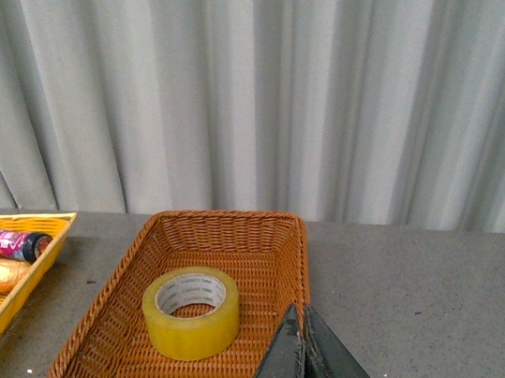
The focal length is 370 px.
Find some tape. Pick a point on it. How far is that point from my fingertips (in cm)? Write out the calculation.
Where the fingertips would meet: pixel (288, 312), depth: about 10.0 cm
Tape: pixel (199, 337), depth: about 39.6 cm
Ahead = object depth - fingertip depth = 39.6 - 10.0 = 29.6 cm
Right of the fingertips: about -7.2 cm
Down from the fingertips: about 9.3 cm
Distance = sqrt(ahead^2 + right^2 + down^2) = sqrt(29.6^2 + (-7.2)^2 + 9.3^2) = 31.9 cm
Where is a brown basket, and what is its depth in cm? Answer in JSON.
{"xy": [107, 370], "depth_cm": 40.0}
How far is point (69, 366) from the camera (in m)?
0.35
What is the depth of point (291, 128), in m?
0.67
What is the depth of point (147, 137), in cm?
66.0
